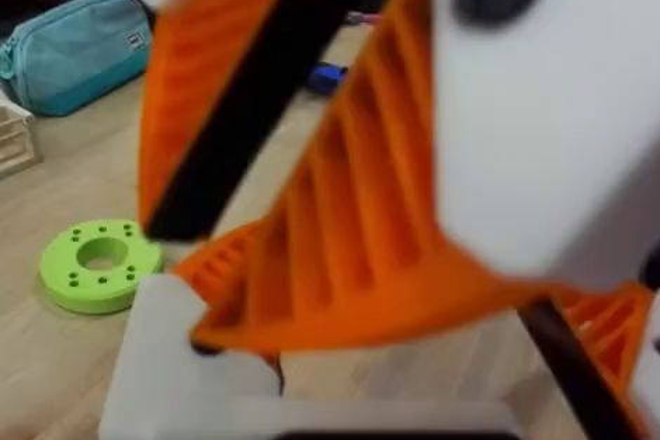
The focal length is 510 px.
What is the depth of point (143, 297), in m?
0.168
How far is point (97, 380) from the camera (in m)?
0.321
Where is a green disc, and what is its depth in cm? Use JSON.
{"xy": [96, 262], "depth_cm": 40.1}
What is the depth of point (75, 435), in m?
0.292
